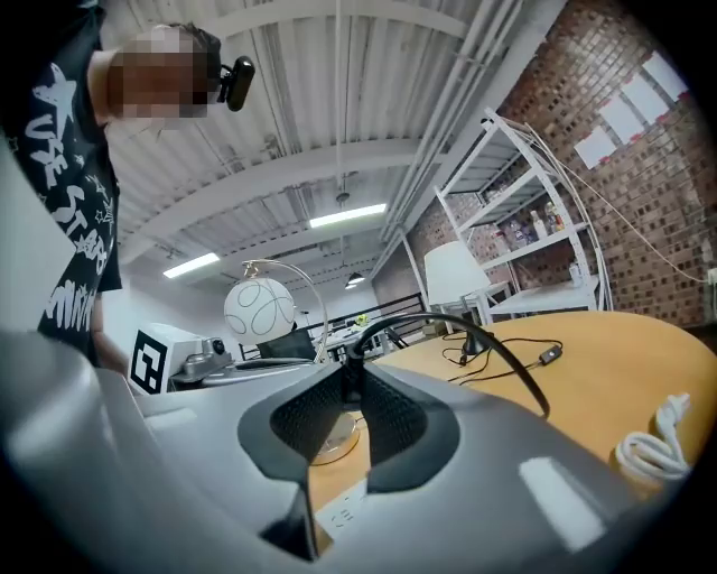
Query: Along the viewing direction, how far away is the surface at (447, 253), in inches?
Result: I'd say 18in.
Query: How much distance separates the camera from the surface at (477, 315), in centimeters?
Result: Roughly 199cm from the viewpoint.
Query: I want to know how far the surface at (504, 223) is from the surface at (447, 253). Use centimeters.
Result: About 162cm apart.
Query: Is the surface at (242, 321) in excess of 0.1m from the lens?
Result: yes
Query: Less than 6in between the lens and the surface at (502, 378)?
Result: no
